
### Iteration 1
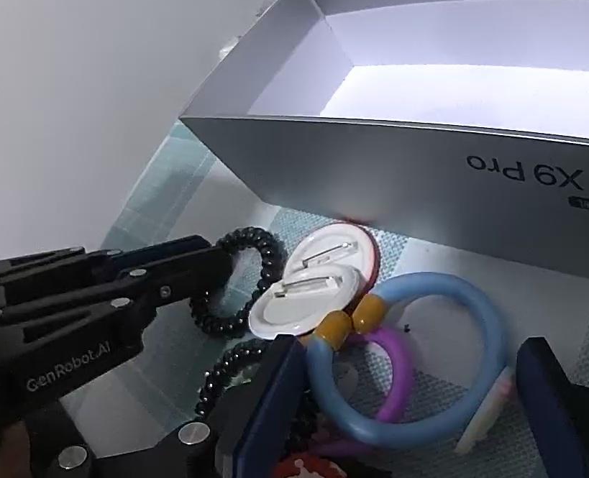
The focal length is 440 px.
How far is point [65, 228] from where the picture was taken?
91.9 centimetres

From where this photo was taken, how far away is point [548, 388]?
7.8 centimetres

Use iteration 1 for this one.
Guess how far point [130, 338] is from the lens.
13.4 centimetres

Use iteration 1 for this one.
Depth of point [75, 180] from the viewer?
91.1 centimetres


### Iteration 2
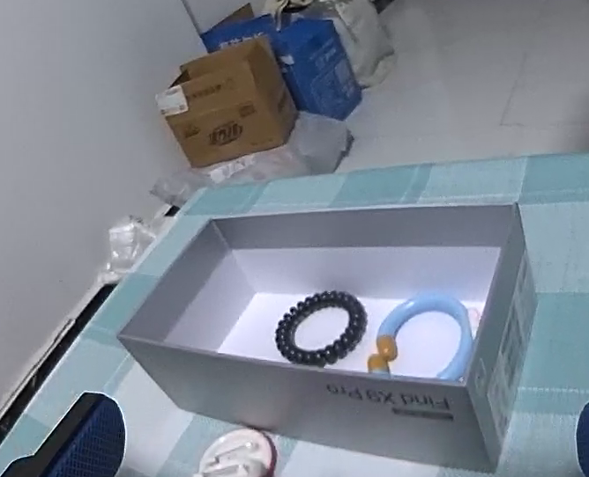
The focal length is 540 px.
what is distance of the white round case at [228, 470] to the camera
23.1 centimetres

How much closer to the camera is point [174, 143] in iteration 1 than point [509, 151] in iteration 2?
78.9 centimetres

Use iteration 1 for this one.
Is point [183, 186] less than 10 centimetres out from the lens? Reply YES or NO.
NO


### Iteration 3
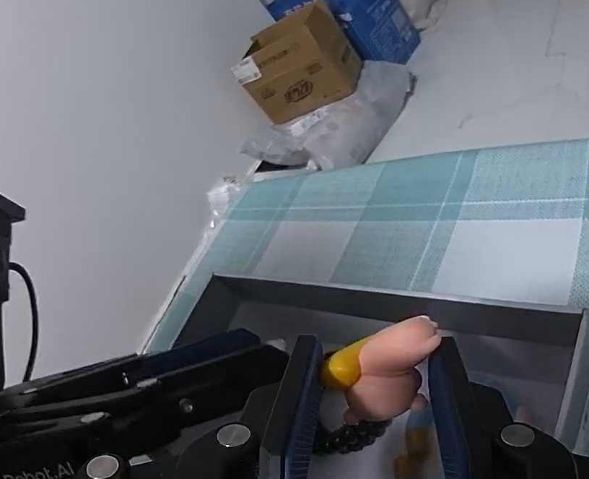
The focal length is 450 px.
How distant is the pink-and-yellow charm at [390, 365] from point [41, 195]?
98.5 centimetres

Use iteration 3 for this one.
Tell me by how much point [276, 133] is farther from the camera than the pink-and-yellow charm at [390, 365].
103.1 centimetres

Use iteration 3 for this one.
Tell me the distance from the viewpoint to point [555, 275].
17.0 centimetres

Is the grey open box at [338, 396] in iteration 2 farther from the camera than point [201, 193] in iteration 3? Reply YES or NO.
NO

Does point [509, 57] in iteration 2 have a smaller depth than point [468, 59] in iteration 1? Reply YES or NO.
NO

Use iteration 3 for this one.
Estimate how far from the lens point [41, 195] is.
87.8 centimetres

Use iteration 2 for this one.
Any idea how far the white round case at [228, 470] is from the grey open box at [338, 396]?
7.7 centimetres

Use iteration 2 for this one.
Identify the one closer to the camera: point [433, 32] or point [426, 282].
Point [426, 282]

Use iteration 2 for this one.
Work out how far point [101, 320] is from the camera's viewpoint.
39.4 centimetres

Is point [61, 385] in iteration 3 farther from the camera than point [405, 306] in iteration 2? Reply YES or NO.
NO

